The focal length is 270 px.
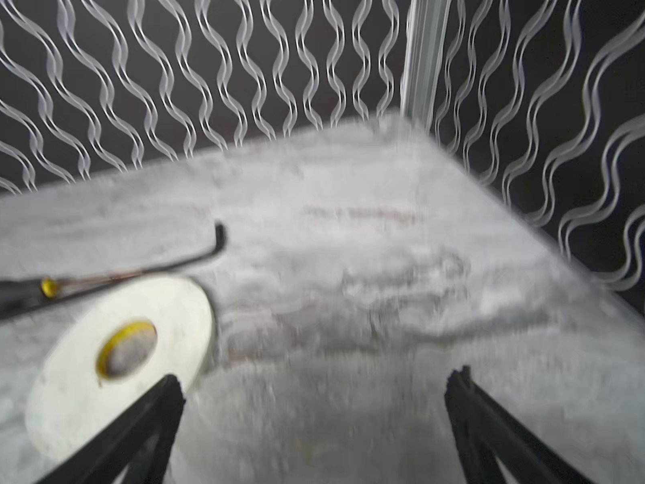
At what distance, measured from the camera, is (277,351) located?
0.189 m

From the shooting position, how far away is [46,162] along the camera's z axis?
1.297ft

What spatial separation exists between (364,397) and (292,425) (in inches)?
1.78

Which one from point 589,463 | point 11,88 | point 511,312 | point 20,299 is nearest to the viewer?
point 589,463

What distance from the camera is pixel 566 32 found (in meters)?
0.228

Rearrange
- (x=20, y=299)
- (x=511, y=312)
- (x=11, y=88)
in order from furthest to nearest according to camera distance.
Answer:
(x=11, y=88), (x=20, y=299), (x=511, y=312)

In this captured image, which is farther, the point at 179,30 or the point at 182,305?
the point at 179,30

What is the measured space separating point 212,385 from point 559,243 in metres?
0.336

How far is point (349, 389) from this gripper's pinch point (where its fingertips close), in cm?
8.5

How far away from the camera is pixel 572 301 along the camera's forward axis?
19.6cm

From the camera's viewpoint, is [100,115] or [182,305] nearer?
[182,305]

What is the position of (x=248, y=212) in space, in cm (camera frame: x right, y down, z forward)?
(-8.2, -3.1, 29.6)

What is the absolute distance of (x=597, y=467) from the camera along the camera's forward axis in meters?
0.139

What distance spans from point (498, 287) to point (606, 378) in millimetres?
69

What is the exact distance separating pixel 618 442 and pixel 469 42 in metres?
0.379

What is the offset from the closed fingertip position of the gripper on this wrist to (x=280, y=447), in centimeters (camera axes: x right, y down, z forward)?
(-1.9, 5.9, 5.8)

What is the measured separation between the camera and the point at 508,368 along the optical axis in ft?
0.561

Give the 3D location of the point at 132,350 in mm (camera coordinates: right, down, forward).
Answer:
(-138, 73, 193)

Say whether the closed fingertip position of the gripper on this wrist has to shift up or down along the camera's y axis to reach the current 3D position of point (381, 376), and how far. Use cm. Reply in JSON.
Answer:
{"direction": "down", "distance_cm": 3.1}

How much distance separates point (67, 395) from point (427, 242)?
284mm

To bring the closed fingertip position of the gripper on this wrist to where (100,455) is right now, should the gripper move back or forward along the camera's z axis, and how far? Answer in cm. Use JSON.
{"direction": "back", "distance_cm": 3.4}

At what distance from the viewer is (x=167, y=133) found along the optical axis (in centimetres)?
41.1

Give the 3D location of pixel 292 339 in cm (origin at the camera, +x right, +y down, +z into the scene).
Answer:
(-2.2, 6.5, 19.4)

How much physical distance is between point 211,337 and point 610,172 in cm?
33.1

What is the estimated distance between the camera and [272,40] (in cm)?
36.9

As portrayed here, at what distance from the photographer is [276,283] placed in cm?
22.8

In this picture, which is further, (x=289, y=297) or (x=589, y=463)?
(x=289, y=297)
